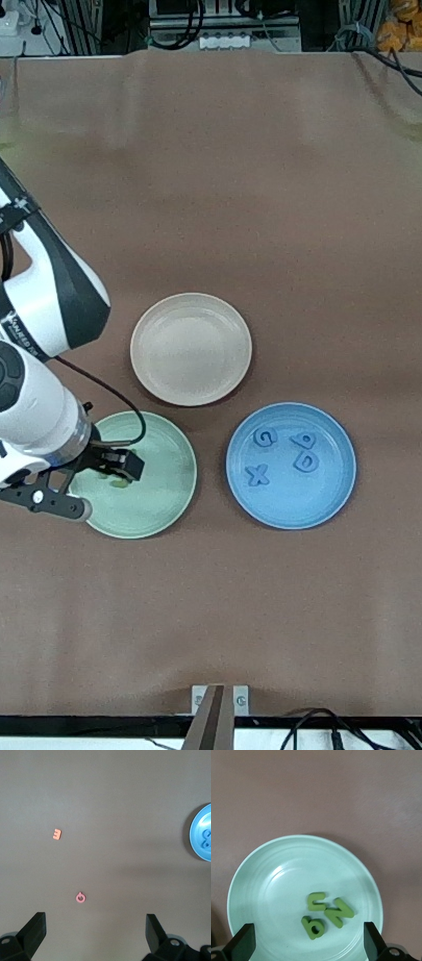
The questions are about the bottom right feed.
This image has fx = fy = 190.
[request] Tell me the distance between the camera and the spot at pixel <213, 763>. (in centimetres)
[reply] Looking through the camera, the spot at pixel <213, 763> is about 26.2 cm away.
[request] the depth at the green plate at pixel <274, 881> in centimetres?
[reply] Relative to the camera, the green plate at pixel <274, 881> sits at a depth of 25.5 cm.
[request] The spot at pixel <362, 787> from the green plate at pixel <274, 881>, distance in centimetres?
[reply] distance from the spot at pixel <362, 787> to the green plate at pixel <274, 881> is roughly 16.9 cm
